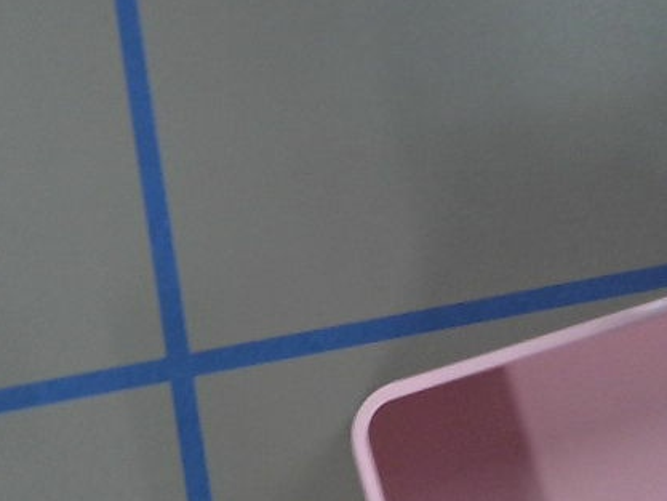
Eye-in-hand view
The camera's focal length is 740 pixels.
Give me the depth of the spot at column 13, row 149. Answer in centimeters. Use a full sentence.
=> The range from the camera to the spot at column 13, row 149 is 31.6 centimeters.
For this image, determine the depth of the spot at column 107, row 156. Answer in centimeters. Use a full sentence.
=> The depth of the spot at column 107, row 156 is 31.9 centimeters.
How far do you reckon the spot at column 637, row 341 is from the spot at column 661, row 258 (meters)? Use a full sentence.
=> The distance of the spot at column 637, row 341 from the spot at column 661, row 258 is about 0.040 meters.
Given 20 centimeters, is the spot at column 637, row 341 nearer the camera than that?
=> no
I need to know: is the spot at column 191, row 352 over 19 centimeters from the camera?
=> yes
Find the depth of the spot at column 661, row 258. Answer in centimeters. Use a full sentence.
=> From where the picture was taken, the spot at column 661, row 258 is about 33.1 centimeters away.
